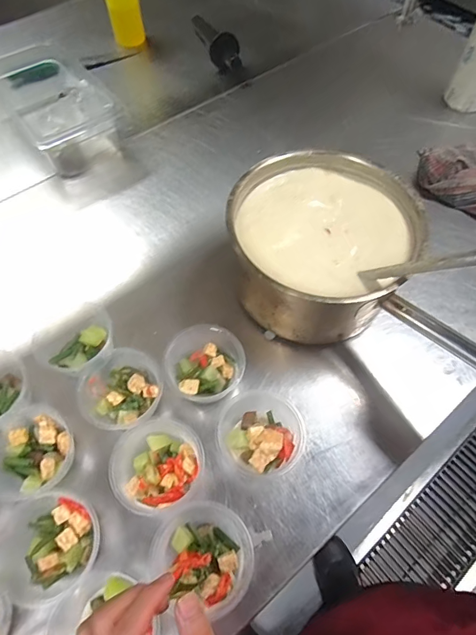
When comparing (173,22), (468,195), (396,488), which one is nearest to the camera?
(468,195)

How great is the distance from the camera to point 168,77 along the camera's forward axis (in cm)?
93.9

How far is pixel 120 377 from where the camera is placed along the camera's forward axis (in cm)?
53.2

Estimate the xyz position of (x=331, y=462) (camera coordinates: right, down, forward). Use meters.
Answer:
(0.118, 0.181, 0.507)

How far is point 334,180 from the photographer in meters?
0.593

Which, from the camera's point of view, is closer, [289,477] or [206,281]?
[289,477]

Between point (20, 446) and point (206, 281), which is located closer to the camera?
point (20, 446)

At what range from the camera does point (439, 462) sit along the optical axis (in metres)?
1.310

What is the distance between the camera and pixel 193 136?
816 millimetres

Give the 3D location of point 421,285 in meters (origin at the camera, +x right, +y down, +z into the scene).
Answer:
(0.293, -0.051, 0.648)

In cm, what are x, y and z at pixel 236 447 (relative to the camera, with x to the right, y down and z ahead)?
(-0.2, 16.1, 49.9)

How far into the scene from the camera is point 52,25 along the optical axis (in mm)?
999

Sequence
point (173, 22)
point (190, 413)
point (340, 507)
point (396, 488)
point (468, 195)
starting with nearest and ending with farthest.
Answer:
point (340, 507)
point (190, 413)
point (468, 195)
point (173, 22)
point (396, 488)

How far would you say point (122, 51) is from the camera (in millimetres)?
1046

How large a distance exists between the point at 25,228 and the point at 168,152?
0.999 feet

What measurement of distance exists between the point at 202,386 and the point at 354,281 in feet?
0.778

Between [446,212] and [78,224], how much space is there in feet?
2.155

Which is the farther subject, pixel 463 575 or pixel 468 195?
pixel 463 575

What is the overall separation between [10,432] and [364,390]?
1.482ft

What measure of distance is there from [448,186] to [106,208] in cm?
61.3

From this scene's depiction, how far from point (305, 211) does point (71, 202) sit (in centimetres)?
45.2

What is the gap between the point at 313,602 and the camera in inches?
45.64

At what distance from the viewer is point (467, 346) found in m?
0.454
